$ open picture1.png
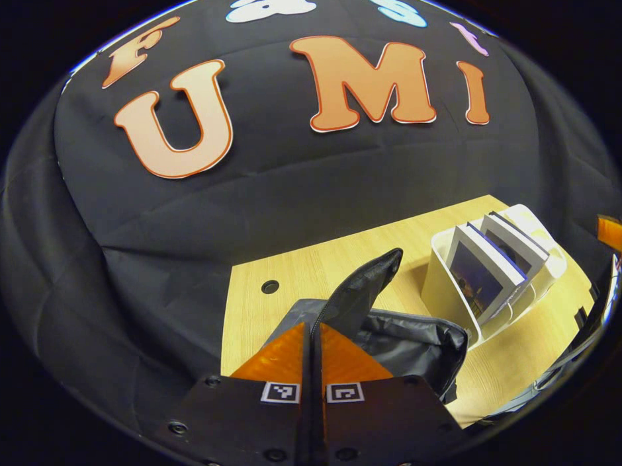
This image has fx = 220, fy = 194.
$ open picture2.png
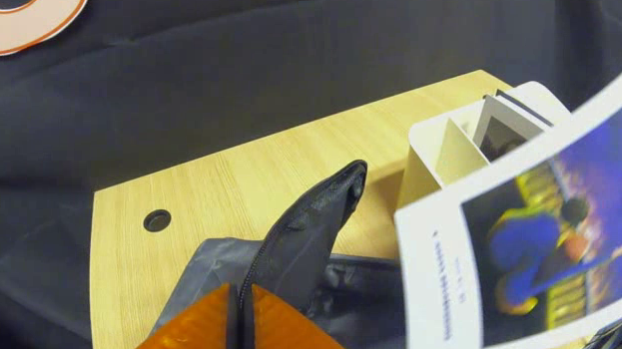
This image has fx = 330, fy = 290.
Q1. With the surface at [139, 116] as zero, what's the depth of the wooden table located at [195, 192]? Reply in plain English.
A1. It's 89 mm farther away.

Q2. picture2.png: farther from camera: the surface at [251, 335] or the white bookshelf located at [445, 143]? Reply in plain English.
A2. The white bookshelf located at [445, 143], it's more distant.

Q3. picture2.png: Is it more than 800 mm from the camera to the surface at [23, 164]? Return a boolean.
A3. false

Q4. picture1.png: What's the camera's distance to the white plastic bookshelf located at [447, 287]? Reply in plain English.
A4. Approximately 314 mm.

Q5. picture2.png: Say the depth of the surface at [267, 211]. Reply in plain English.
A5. 541 mm or so.

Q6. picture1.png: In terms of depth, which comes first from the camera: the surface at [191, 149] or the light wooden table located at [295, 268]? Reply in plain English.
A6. The surface at [191, 149] is in front.

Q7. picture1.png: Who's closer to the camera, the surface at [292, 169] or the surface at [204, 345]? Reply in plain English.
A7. The surface at [292, 169] is closer.

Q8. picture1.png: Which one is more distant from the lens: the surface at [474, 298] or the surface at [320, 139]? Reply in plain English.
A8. The surface at [320, 139], by depth.

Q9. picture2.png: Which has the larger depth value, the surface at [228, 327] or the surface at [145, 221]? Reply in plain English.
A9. That would be the surface at [145, 221].

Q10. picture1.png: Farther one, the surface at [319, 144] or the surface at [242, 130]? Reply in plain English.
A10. The surface at [319, 144], it's more distant.

